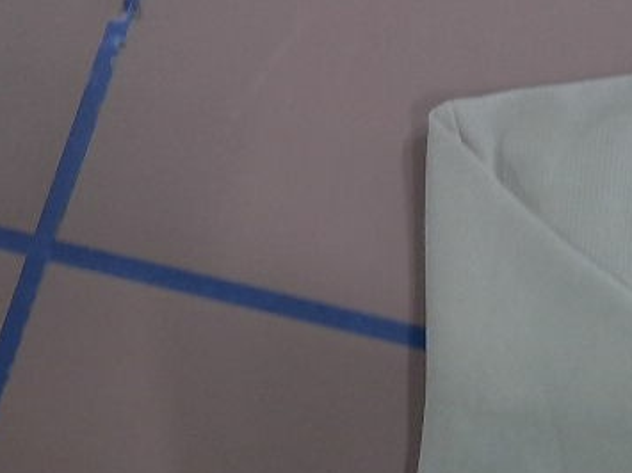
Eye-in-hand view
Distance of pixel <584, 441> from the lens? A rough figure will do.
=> 345 millimeters or so.
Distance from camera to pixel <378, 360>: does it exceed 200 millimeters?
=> Yep.
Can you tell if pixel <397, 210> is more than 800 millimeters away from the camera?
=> Nope.
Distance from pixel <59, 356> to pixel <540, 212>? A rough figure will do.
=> It comes to 220 millimeters.
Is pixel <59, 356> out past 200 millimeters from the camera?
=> Yep.
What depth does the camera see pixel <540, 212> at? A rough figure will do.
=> 373 millimeters, roughly.
